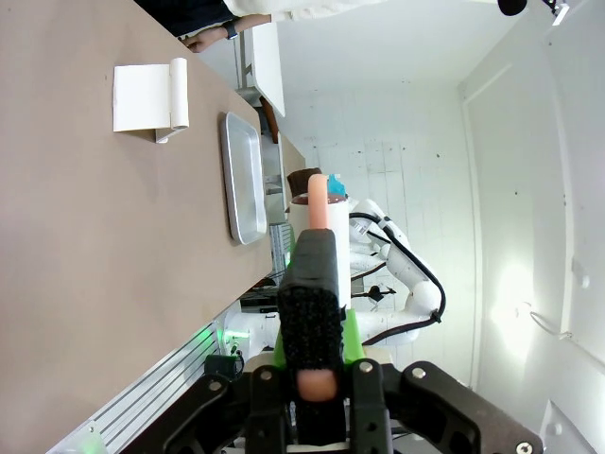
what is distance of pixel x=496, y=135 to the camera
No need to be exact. The depth is 114 inches.
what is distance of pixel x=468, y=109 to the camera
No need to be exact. The depth is 137 inches.
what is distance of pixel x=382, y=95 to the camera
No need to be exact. The depth is 155 inches.
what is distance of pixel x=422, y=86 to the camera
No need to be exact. The depth is 147 inches.
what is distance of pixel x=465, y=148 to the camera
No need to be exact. The depth is 148 inches.
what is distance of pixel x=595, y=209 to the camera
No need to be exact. The depth is 61 inches.
